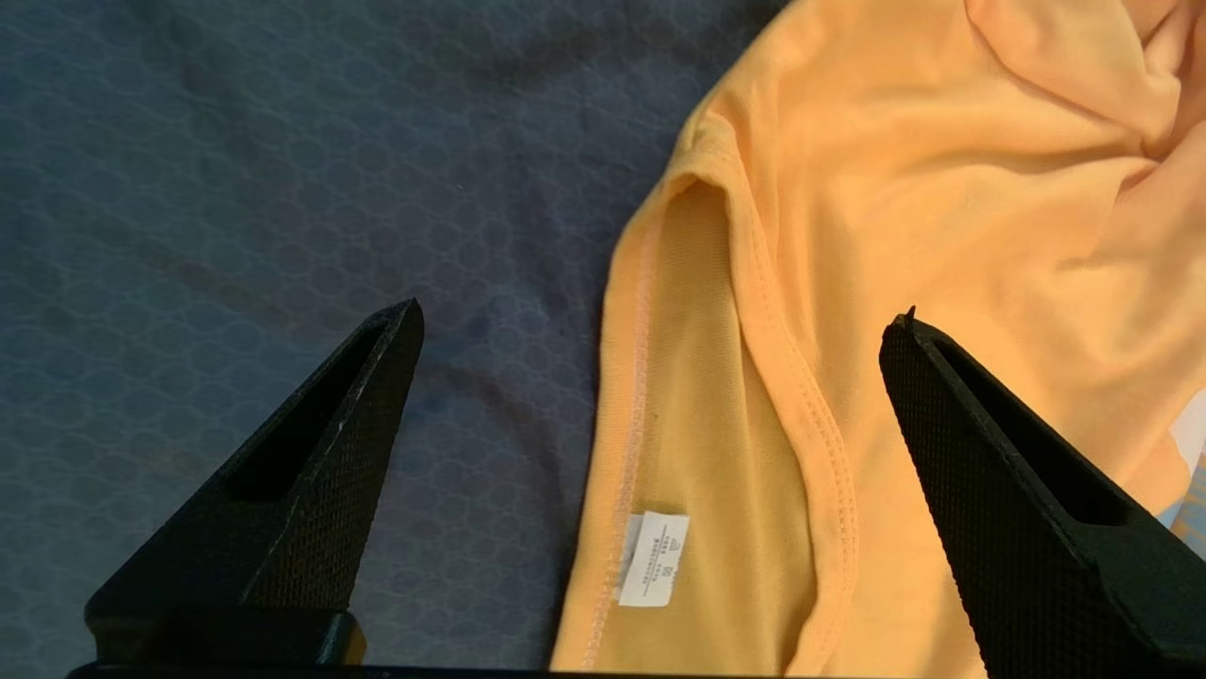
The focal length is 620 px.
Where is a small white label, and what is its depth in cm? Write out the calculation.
Pixel: (653, 557)
Edges: (644, 606), (660, 513)
Size in the image = sqrt((660 - 644)^2 + (606 - 513)^2) = 94 px
Real size: about 2.3 cm
Depth = focal length * real size / size in the image = 620 * 2.3 / 94 = 15.2 cm
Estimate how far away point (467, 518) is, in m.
0.154
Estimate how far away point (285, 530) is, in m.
0.069
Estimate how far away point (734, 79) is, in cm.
14.4
